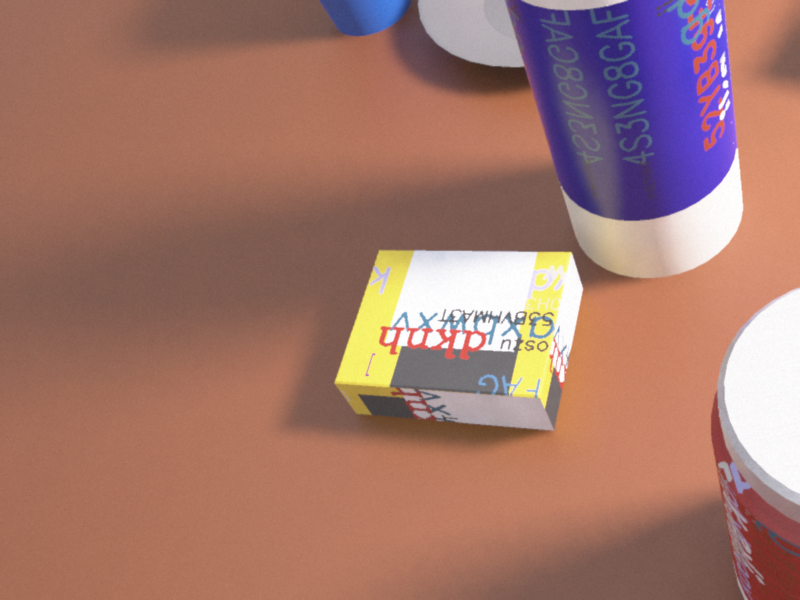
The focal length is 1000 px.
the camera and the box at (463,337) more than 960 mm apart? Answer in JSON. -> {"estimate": false}
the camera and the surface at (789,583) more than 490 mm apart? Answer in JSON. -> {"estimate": false}
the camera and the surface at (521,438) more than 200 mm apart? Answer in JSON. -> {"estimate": true}
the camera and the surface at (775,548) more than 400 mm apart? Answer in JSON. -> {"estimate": false}
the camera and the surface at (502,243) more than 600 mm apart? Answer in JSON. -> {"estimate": false}
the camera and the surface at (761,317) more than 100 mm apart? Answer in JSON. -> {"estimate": true}
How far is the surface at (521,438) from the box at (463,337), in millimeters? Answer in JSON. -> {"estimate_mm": 48}
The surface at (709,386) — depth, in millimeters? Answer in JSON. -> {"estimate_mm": 401}
